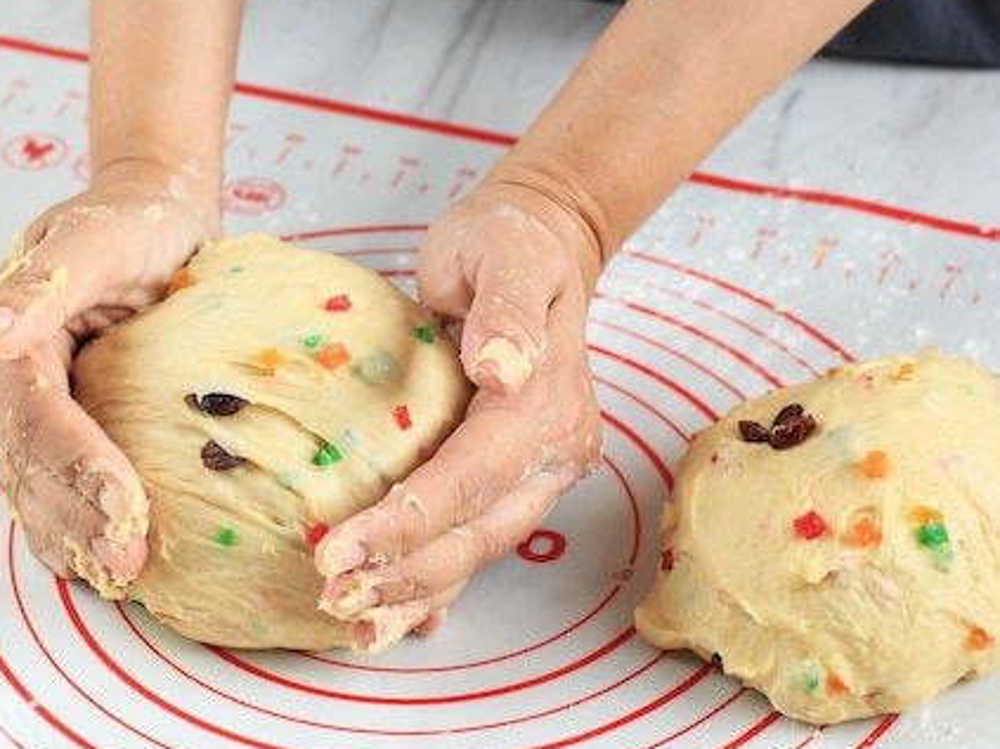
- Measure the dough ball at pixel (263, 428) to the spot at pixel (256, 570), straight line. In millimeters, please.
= 53
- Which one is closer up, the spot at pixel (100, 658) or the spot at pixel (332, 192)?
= spot at pixel (100, 658)
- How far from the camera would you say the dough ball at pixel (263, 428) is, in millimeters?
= 1020
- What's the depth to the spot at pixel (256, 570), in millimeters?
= 1008
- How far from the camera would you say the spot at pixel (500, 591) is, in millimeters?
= 1067
